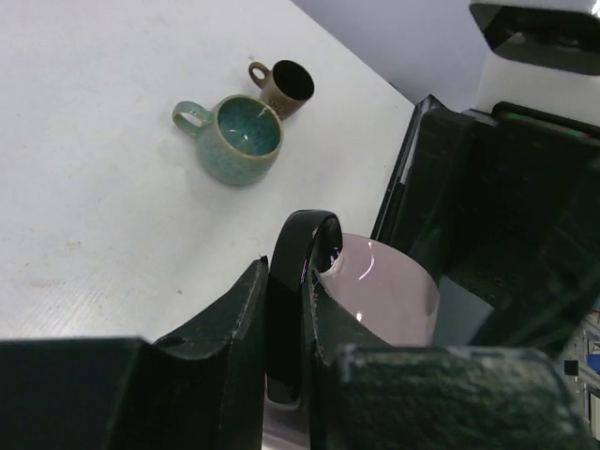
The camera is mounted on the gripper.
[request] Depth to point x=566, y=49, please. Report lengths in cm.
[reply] Its depth is about 12.7 cm.
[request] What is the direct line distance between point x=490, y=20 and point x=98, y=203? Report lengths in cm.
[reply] Estimated: 42.8 cm.
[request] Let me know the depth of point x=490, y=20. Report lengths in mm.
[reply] Depth: 131 mm.
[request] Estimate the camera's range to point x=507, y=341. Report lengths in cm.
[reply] 15.8 cm or so.
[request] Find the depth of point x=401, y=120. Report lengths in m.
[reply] The depth is 0.741 m.
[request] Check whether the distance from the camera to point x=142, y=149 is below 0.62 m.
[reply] yes
